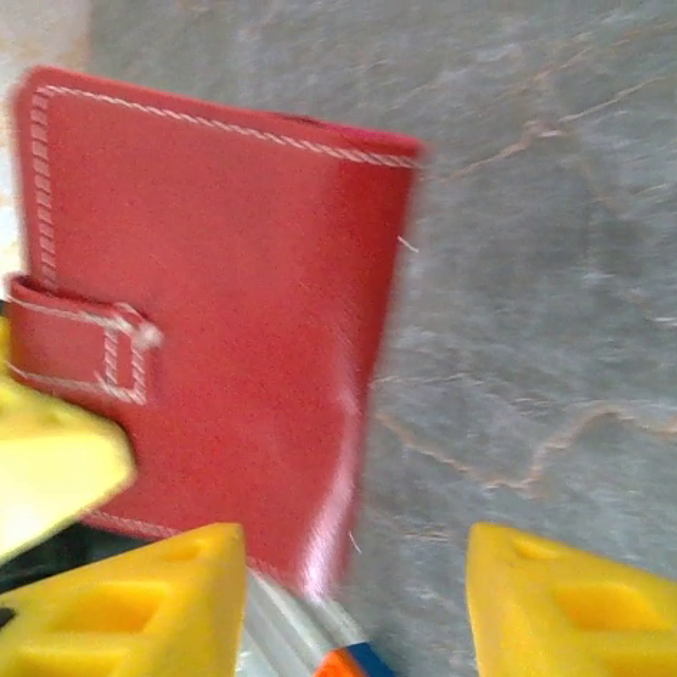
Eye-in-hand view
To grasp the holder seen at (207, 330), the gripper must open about 0.075 m.
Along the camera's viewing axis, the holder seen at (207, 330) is 0.108 m out.
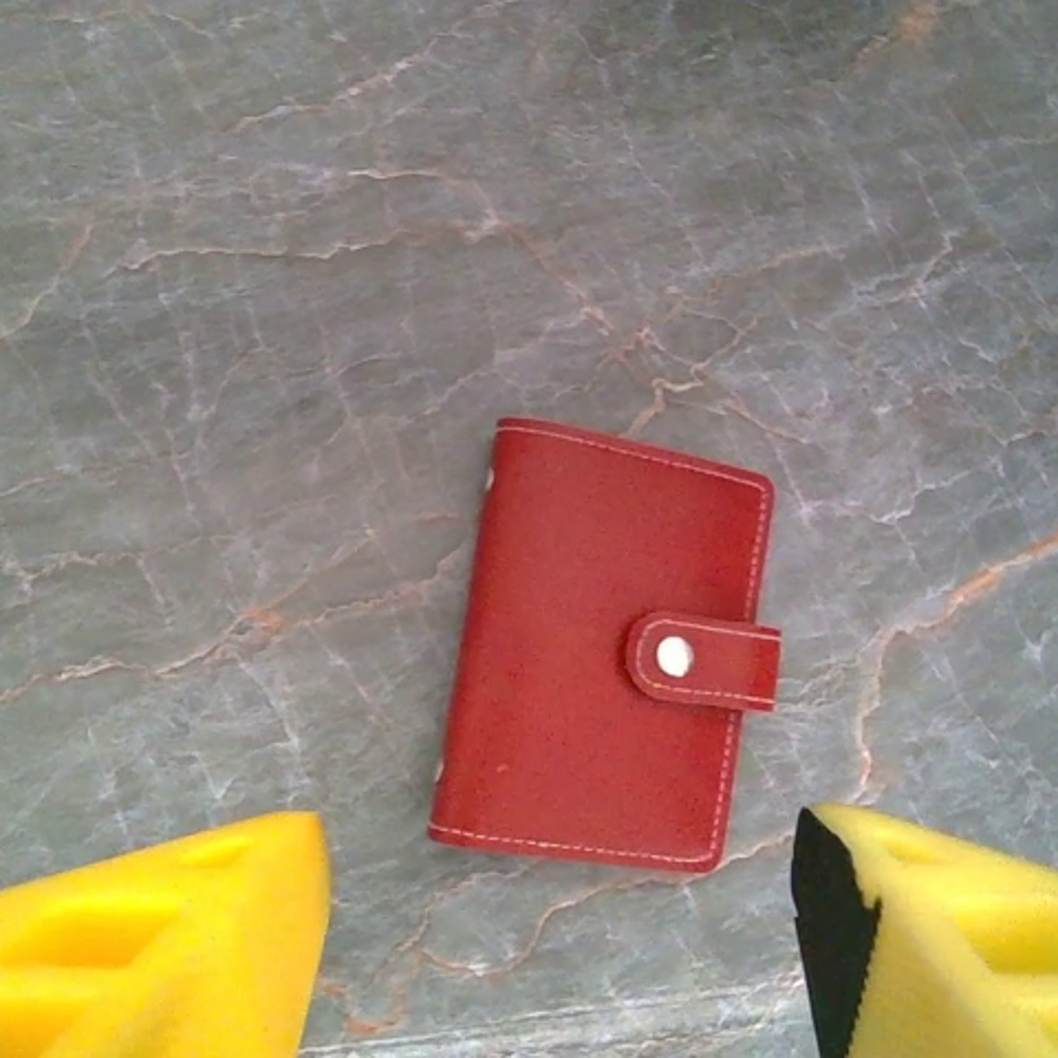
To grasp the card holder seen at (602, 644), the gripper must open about 0.080 m.
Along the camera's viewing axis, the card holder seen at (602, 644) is 0.217 m out.
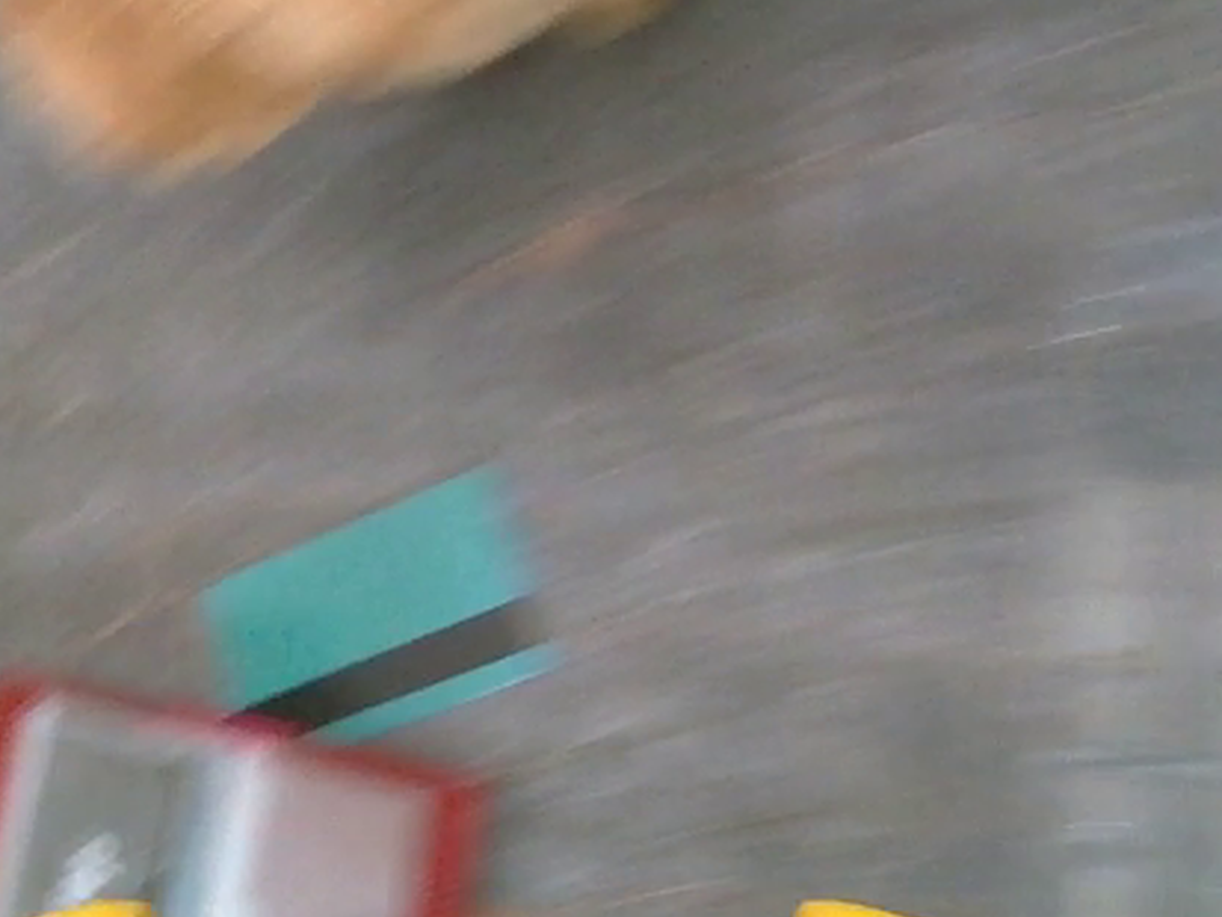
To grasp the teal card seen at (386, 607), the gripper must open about 0.053 m.
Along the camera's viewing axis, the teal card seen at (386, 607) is 0.294 m out.
